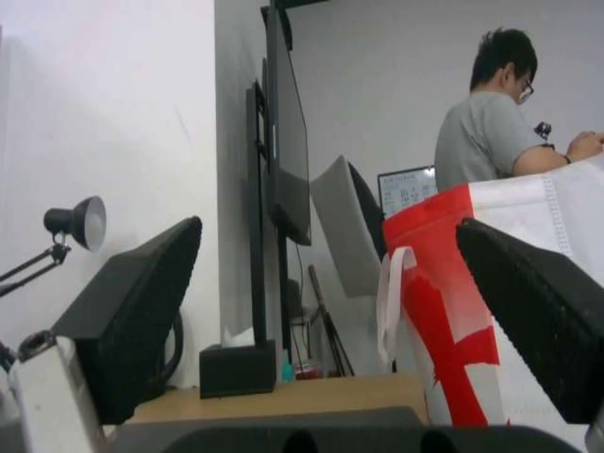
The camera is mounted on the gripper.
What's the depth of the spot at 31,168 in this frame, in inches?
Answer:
45.5 in or so.
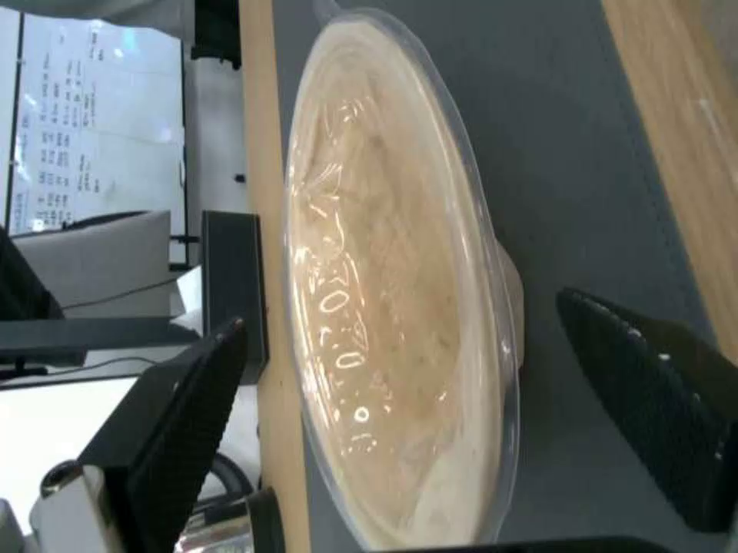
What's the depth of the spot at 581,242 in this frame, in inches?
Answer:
5.6 in or so.
